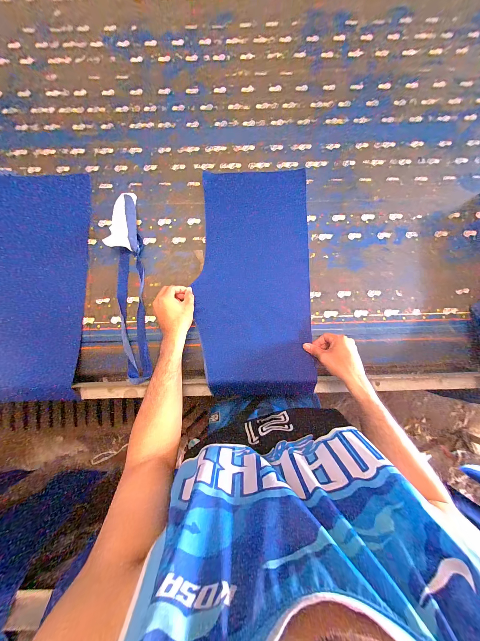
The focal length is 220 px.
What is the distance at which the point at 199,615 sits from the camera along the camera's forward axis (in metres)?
0.158

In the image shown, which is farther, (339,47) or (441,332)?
(339,47)

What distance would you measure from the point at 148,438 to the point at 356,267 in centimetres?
60.3

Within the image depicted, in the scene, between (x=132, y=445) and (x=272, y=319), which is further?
(x=272, y=319)

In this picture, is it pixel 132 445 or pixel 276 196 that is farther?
pixel 276 196

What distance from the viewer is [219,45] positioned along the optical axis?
2.102 feet

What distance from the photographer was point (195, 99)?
0.622 metres

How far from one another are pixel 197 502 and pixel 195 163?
721 millimetres

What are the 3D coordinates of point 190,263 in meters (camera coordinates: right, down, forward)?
(-0.130, -0.147, 0.568)

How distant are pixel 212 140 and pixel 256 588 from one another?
0.832 metres

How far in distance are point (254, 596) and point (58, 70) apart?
1.176m

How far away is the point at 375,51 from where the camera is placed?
64.5cm

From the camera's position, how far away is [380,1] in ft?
2.183

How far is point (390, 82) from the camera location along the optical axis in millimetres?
628

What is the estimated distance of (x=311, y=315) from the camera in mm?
552

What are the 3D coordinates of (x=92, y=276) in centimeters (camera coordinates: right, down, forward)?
(-37.8, -11.4, 56.2)

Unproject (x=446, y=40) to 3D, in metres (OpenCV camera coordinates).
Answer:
(0.615, -0.832, 0.651)

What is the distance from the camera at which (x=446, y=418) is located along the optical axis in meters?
1.523

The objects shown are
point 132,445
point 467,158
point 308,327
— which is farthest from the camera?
point 467,158

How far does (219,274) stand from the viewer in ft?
1.893

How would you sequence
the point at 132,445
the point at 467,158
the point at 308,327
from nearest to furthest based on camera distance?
the point at 132,445, the point at 308,327, the point at 467,158

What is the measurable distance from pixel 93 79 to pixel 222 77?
374 millimetres

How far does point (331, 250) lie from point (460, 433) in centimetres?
177.8
